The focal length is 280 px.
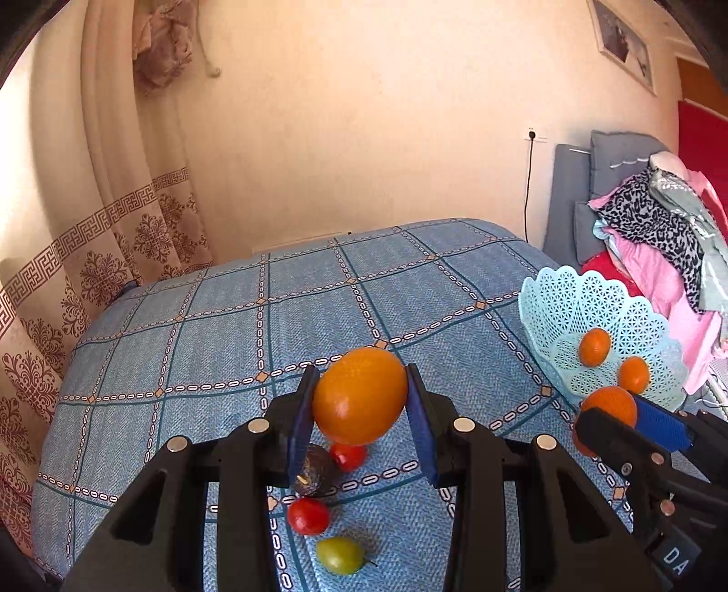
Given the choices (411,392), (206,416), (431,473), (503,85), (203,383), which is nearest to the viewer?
(431,473)

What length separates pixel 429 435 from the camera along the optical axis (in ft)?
0.250

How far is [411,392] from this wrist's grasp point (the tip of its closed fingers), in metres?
0.032

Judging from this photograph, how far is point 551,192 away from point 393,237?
1288 mm

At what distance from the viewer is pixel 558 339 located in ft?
0.822

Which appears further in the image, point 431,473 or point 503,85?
point 503,85

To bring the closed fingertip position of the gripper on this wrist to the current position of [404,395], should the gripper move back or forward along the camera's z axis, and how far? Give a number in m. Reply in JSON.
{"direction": "back", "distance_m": 0.023}

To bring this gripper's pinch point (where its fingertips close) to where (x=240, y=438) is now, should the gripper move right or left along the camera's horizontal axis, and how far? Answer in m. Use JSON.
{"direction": "left", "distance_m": 0.036}

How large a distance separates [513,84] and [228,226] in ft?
4.640

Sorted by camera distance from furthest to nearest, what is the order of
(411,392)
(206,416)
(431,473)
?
(206,416) > (411,392) > (431,473)

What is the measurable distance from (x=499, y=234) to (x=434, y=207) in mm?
754

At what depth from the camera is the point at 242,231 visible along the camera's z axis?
1031 millimetres

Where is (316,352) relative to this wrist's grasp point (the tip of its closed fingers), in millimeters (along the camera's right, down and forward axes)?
(-46, 18, 153)

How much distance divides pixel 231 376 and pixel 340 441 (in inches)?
8.21

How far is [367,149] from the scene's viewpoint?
0.956 meters

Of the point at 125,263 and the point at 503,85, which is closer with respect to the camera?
the point at 125,263

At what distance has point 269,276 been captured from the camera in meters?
0.418

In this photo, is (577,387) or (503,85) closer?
(577,387)

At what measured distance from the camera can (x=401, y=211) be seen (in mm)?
1126

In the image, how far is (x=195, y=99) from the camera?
68.5cm

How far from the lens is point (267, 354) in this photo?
28.4cm

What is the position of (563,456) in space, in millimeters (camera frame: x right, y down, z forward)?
(58, 44, 55)

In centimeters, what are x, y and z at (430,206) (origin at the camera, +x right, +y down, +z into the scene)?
(29.9, -40.9, 113.6)

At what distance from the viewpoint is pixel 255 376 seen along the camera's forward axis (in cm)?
26.2

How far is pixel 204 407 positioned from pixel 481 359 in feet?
0.906

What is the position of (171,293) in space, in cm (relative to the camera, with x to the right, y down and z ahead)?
(-32.2, -1.2, 39.7)

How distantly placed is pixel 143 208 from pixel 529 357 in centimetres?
83.7
